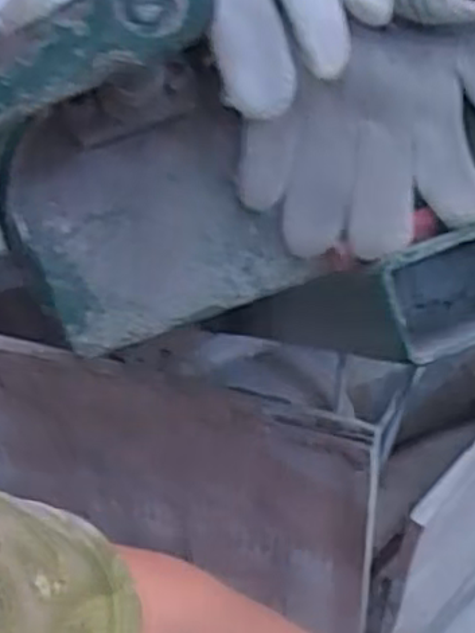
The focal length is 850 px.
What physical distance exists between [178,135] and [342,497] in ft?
1.149

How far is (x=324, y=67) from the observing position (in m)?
0.350

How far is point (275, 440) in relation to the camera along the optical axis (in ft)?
2.029

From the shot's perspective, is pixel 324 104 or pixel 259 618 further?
pixel 324 104

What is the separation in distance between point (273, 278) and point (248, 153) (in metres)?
0.057

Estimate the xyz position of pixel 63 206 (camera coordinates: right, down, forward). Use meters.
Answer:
(-0.074, -0.047, 0.382)

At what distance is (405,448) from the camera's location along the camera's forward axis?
4.875ft

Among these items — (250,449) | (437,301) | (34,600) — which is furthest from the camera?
(250,449)

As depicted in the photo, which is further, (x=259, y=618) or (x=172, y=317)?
(x=172, y=317)

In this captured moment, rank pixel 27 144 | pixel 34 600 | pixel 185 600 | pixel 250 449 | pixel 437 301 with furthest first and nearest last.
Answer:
pixel 250 449 → pixel 437 301 → pixel 27 144 → pixel 185 600 → pixel 34 600

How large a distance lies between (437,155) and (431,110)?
2.0 centimetres

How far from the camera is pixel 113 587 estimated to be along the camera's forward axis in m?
0.286

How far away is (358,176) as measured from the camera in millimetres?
399

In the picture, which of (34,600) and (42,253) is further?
(42,253)

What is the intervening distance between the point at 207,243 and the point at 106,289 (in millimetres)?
50

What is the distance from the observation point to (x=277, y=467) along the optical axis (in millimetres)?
645

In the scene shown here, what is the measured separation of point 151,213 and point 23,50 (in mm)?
128

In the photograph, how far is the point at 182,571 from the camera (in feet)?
1.089

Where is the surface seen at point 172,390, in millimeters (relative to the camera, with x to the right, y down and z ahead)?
(-48, 55, 634)

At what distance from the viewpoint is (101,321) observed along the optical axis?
387 mm

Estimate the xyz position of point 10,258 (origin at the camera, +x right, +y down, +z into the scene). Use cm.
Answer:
(-20.7, -5.1, 80.8)

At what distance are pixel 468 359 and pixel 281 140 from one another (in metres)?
0.974

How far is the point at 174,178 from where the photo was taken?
15.42 inches
